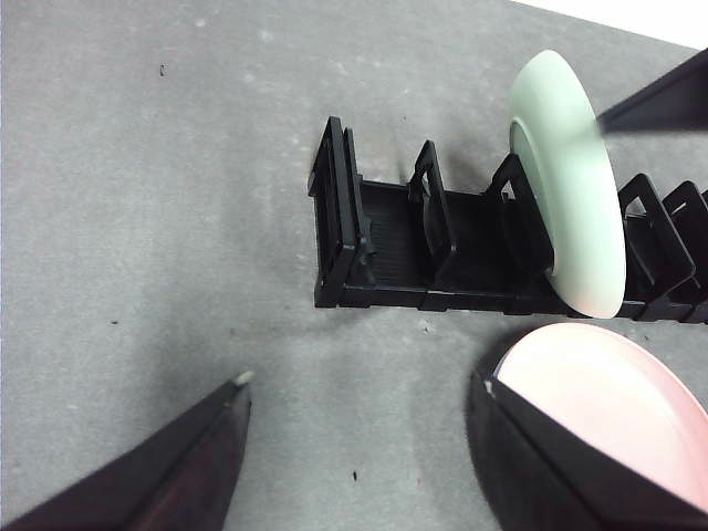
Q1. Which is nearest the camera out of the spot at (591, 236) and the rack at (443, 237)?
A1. spot at (591, 236)

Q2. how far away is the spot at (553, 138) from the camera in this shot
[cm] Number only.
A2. 30.8

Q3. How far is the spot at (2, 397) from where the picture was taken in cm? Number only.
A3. 28.3

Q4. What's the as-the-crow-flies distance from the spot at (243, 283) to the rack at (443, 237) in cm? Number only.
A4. 14.7

